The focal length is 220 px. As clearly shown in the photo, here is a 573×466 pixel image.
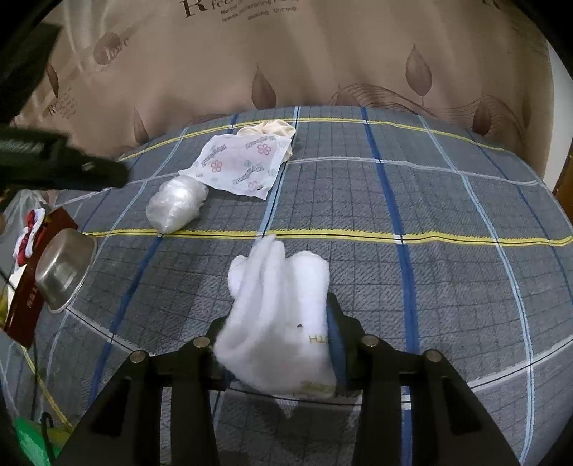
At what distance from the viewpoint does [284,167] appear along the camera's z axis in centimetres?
22.4

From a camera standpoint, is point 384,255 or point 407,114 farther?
point 407,114

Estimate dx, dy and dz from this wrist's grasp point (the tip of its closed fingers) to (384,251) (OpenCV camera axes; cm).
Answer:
(6.6, -3.1, 1.1)

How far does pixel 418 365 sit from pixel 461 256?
10.8 cm

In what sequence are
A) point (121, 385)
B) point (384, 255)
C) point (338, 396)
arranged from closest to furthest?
1. point (121, 385)
2. point (338, 396)
3. point (384, 255)

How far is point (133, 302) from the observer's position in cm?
14.1

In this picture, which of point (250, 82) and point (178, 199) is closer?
point (178, 199)

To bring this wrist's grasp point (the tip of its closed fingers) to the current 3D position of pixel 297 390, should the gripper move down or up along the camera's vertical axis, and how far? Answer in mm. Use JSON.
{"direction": "down", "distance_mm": 23}

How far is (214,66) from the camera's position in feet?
0.869

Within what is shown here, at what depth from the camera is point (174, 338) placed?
12.0 centimetres

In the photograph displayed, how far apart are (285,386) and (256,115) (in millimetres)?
355

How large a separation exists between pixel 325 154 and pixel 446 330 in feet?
0.677

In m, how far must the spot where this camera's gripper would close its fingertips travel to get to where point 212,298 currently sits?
0.050

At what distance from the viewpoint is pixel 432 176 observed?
18.7 cm

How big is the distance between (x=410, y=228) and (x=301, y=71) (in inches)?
11.30

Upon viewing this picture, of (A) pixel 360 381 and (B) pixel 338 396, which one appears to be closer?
(A) pixel 360 381

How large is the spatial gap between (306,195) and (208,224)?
8.9cm

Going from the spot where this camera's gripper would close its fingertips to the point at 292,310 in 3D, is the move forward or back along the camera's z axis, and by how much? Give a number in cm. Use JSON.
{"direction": "back", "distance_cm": 3.6}

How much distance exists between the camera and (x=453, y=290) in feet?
0.364

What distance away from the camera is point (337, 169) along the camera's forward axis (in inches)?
8.17

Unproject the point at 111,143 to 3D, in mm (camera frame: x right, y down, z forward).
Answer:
(-437, -249, 380)

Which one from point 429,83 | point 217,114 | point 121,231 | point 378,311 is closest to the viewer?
point 378,311

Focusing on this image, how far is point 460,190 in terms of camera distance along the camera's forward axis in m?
0.169

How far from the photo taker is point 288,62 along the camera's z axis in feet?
0.832

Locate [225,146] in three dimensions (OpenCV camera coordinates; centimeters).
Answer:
(-6.6, -10.6, 21.9)

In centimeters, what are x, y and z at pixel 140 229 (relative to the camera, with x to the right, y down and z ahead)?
(-15.6, -1.5, 19.9)

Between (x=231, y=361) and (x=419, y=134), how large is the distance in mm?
337
